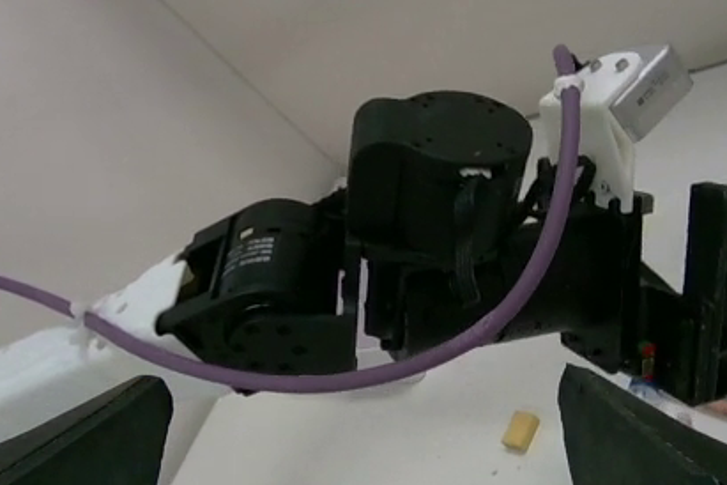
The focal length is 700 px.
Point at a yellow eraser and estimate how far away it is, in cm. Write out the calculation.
Location: (524, 429)
Opposite edges: (511, 451), (530, 410)
Apparent size = √((530 - 511)² + (451 - 410)²) = 45 px
Real size ≈ 3.9 cm
Distance from the camera = focal length · real size / apparent size = 700 · 3.9 / 45 = 60.7 cm
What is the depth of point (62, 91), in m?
0.940
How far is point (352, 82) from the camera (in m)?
1.053
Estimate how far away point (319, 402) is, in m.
0.858
